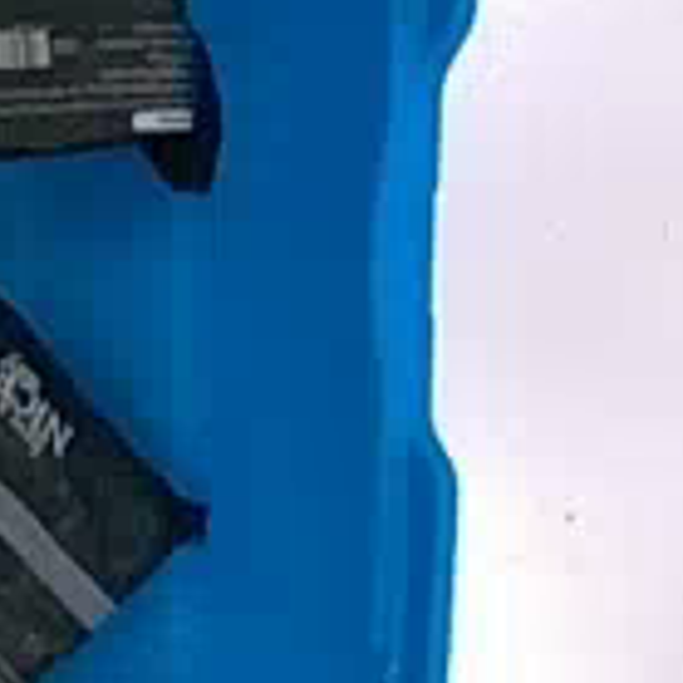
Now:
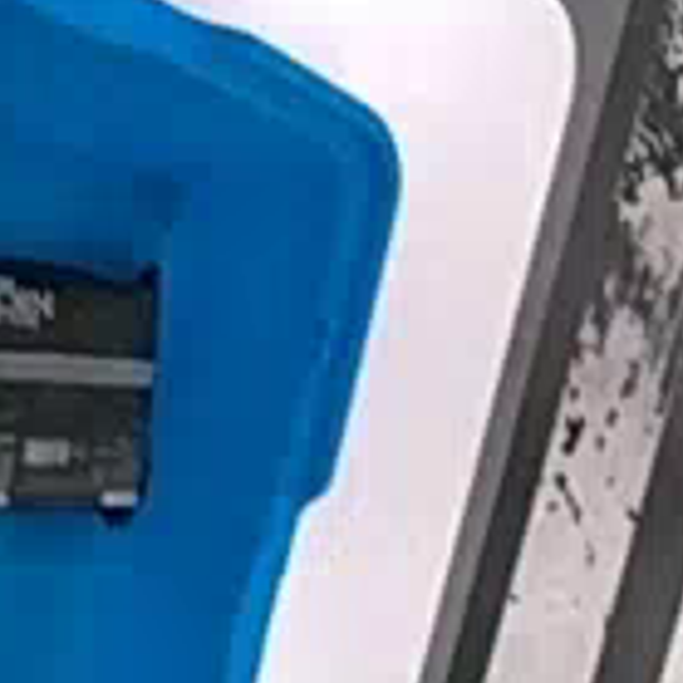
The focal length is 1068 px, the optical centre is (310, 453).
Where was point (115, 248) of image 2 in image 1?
out of view
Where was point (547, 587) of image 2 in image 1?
out of view
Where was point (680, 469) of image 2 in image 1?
out of view
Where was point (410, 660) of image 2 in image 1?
out of view
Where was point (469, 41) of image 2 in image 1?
out of view
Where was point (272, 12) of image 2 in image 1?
out of view
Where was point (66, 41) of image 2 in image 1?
out of view
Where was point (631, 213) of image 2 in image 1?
out of view
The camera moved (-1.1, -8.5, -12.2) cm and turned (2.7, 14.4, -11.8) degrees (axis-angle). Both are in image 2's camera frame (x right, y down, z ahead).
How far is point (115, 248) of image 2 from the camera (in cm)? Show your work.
Match in image 1: out of view, so can't triangulate
Estimated depth ~ 34.8 cm
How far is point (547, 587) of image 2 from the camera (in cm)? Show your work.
Match in image 1: out of view, so can't triangulate
Estimated depth ~ 204.3 cm
